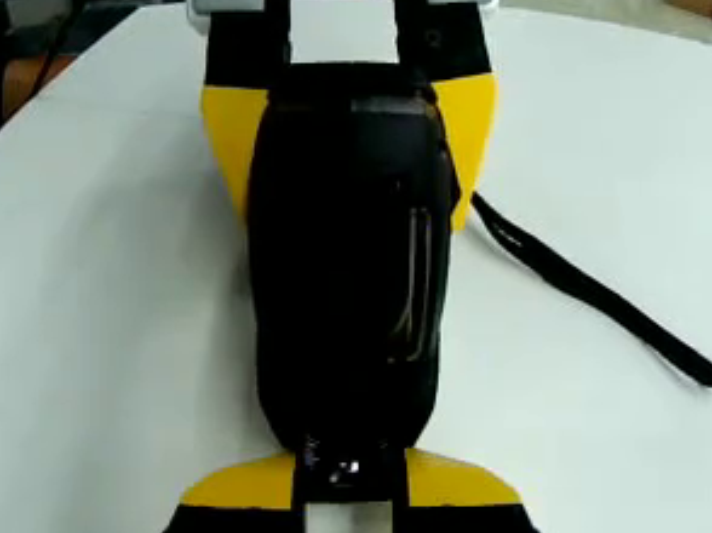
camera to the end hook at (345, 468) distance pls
Roughly 11.2cm.
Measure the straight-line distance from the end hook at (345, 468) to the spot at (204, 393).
Roughly 6.3cm.
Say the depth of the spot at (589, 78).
Roughly 33.8cm.
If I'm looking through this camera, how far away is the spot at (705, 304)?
Roughly 18.4cm.
